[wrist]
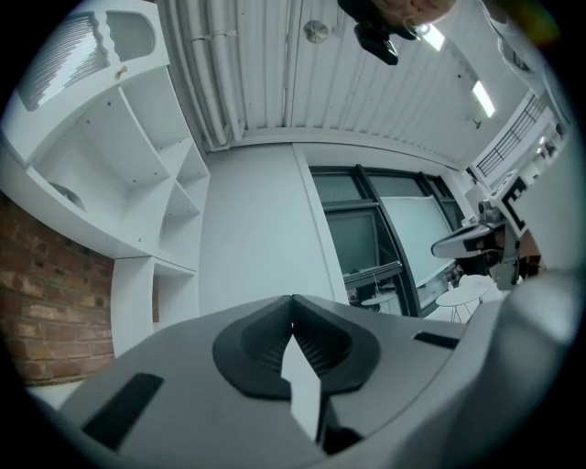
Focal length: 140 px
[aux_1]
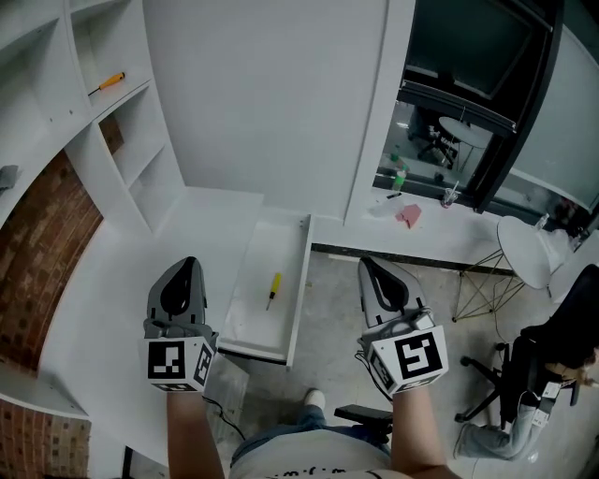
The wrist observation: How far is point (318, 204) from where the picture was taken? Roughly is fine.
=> ~1135 mm
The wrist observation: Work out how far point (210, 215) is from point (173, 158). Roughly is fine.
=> ~589 mm
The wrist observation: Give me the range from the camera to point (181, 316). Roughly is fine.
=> ~454 mm
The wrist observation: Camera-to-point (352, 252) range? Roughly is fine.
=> ~1451 mm
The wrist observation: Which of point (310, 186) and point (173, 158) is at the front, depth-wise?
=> point (173, 158)
